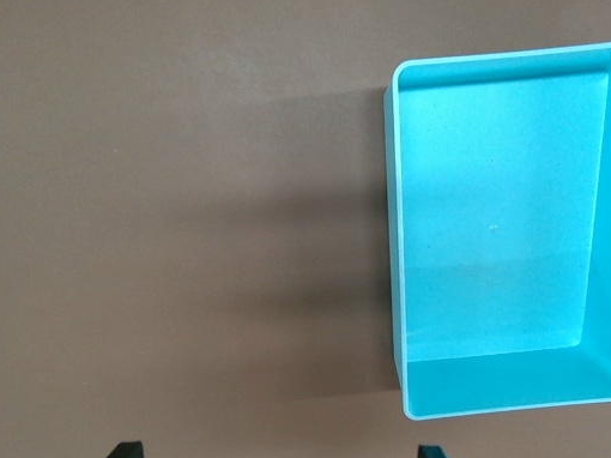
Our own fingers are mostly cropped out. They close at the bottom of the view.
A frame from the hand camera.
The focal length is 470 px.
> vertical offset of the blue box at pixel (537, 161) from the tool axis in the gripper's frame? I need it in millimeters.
154 mm up
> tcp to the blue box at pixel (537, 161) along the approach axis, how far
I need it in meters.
around 0.330 m
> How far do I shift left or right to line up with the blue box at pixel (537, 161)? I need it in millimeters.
243 mm right
